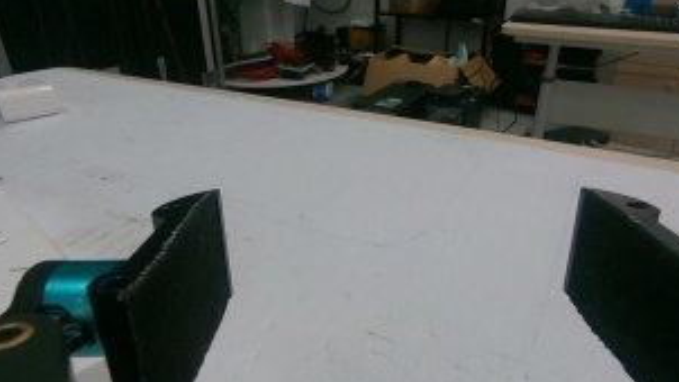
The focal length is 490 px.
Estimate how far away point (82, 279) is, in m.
0.080
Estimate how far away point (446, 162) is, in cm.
37.3
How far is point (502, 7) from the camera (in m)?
2.828
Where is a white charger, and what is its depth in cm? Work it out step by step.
Pixel: (21, 99)
Edge pixels: (14, 82), (18, 120)
Apparent span = √((18 − 14)² + (120 − 82)²) = 38 px
Actual span ≈ 3.5 cm
Depth = focal length × actual span ÷ apparent span = 490 × 3.5 ÷ 38 = 45.1 cm
